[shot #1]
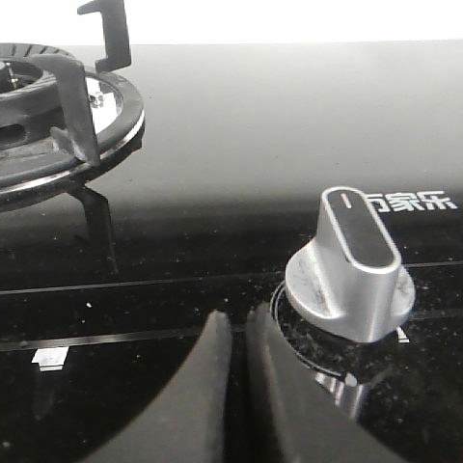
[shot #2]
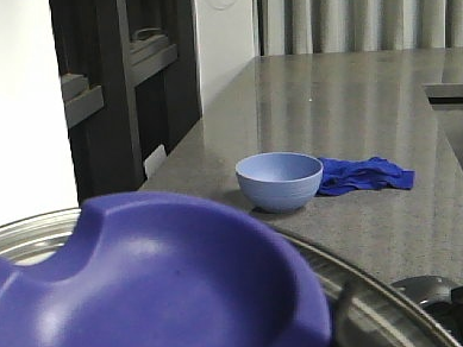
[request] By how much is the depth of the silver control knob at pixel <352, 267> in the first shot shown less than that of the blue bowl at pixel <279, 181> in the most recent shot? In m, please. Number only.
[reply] 0.891
